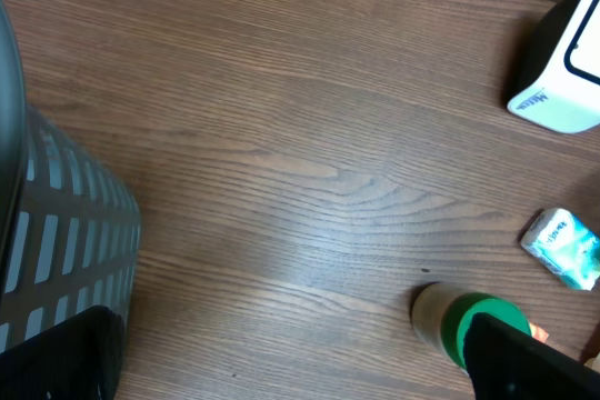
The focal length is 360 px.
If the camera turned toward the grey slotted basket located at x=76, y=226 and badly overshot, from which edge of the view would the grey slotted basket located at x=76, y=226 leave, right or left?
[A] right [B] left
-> A
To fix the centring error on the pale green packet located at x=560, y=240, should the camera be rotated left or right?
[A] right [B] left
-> A
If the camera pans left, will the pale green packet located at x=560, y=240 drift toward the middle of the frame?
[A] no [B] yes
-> A
